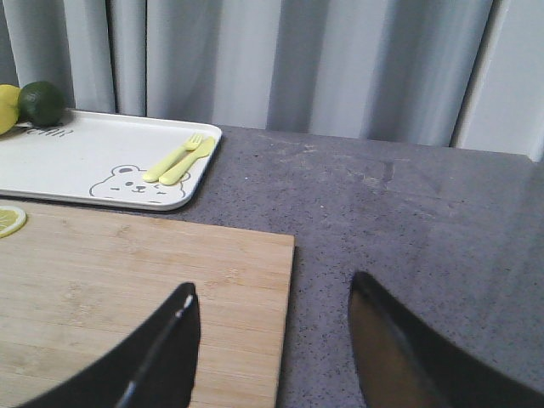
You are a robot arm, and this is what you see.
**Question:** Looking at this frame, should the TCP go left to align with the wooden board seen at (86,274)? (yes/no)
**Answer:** yes

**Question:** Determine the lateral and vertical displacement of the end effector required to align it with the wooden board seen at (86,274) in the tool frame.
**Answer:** left by 0.164 m and down by 0.122 m

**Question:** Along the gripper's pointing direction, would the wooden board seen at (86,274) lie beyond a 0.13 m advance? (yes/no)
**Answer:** yes

